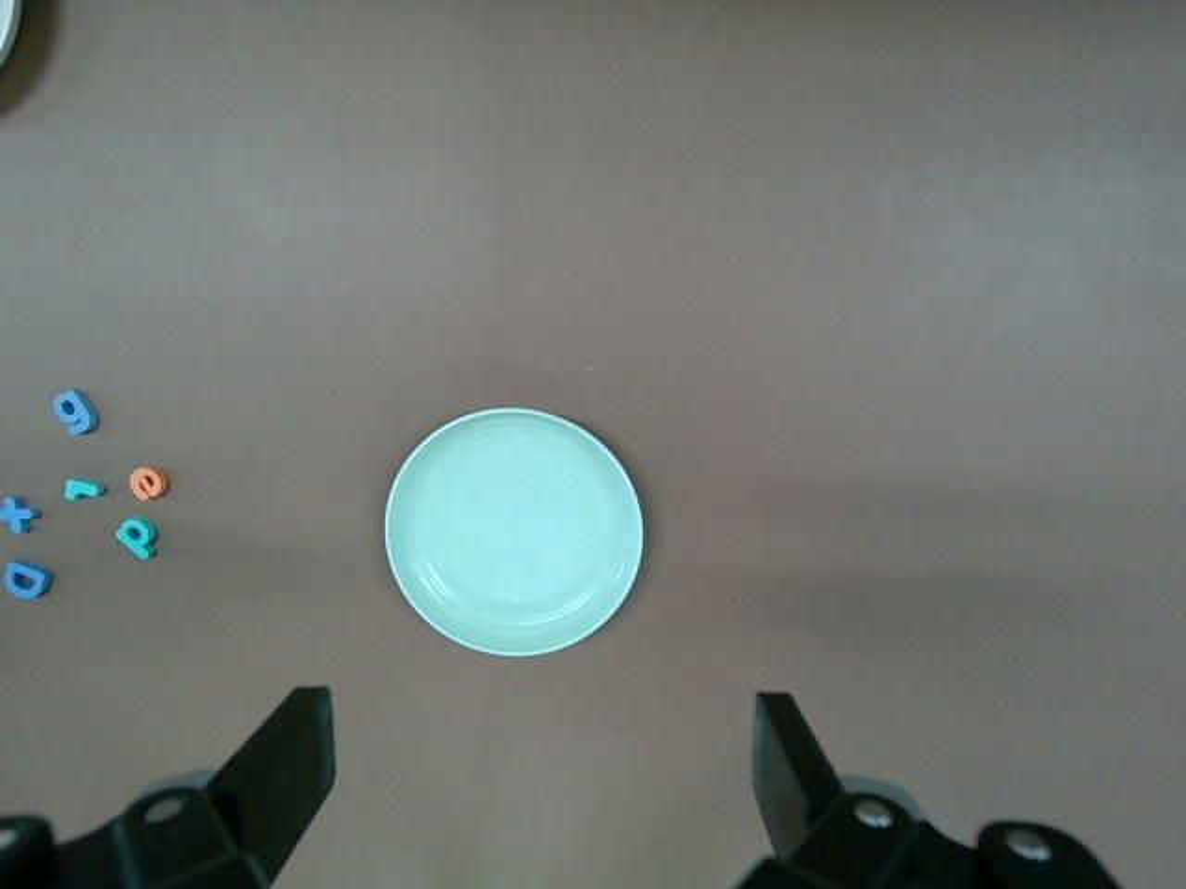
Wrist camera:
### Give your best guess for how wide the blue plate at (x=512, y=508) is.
Roughly 20.1cm.

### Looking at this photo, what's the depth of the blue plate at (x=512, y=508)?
Roughly 56.9cm.

